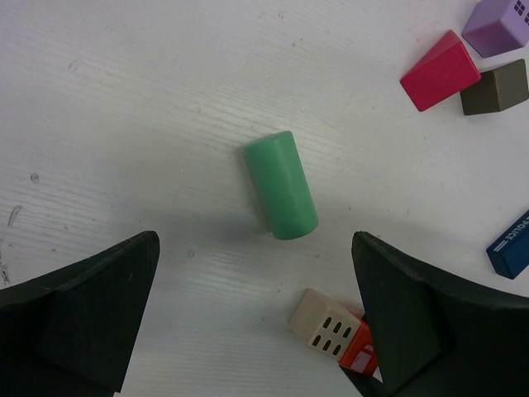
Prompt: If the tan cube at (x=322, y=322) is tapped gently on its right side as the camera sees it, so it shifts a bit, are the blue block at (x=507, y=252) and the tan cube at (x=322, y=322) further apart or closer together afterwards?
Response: further apart

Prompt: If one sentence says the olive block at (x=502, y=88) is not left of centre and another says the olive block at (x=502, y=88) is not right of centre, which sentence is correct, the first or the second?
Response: the first

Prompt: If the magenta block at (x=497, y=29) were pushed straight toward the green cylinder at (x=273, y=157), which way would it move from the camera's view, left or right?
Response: left

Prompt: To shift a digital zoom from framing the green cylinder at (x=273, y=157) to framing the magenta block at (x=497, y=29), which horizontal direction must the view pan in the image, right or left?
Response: right

